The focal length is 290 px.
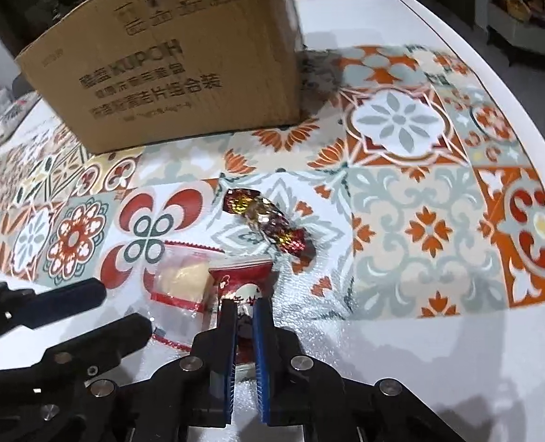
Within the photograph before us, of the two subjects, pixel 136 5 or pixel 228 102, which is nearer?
pixel 136 5

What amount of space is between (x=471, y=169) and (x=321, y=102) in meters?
0.131

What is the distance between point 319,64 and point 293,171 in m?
0.149

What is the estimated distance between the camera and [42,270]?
0.204 metres

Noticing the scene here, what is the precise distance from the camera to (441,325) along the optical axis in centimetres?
12.0

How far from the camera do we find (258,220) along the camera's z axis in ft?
0.519

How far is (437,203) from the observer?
0.510ft

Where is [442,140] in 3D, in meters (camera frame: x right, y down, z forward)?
(0.124, -0.058, 0.179)

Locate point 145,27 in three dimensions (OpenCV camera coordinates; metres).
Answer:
(-0.079, -0.127, 0.145)

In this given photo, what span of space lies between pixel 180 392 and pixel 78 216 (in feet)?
0.773

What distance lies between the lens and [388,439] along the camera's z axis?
0.158ft

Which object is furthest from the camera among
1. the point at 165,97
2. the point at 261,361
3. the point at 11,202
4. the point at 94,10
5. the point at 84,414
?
the point at 11,202

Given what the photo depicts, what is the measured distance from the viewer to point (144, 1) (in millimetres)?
128

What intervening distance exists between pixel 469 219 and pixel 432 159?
0.050 meters

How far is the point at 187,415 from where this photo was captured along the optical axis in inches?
2.35

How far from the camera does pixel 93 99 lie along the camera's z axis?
201mm

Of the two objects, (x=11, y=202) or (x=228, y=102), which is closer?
(x=228, y=102)

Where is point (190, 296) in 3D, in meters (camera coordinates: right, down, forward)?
(-0.044, 0.041, 0.149)

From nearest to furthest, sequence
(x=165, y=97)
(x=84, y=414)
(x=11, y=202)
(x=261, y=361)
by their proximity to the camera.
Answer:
1. (x=84, y=414)
2. (x=261, y=361)
3. (x=165, y=97)
4. (x=11, y=202)

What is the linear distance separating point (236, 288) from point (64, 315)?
10.0 cm

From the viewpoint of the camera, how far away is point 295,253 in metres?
0.148

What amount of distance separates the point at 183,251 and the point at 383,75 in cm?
23.2

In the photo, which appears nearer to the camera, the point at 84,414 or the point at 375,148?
the point at 84,414
